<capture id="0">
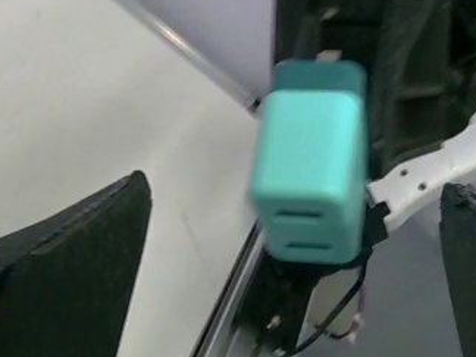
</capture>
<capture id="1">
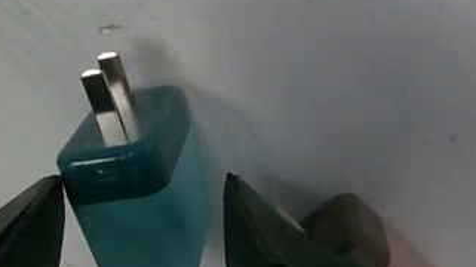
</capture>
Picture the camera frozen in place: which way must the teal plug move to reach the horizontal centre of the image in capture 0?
left

